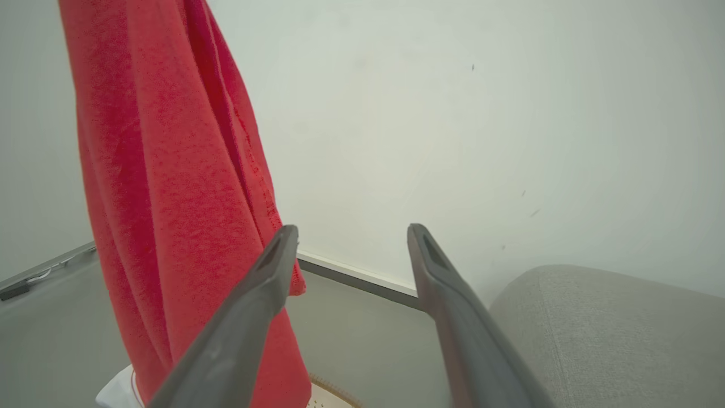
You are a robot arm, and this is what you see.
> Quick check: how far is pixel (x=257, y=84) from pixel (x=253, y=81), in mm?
13 mm.
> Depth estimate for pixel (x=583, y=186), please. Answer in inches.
18.2 in.
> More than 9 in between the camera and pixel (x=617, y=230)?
Yes.
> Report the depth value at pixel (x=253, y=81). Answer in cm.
61.1 cm.
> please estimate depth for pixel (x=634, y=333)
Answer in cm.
27.9 cm.
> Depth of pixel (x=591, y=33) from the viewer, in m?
0.374 m.
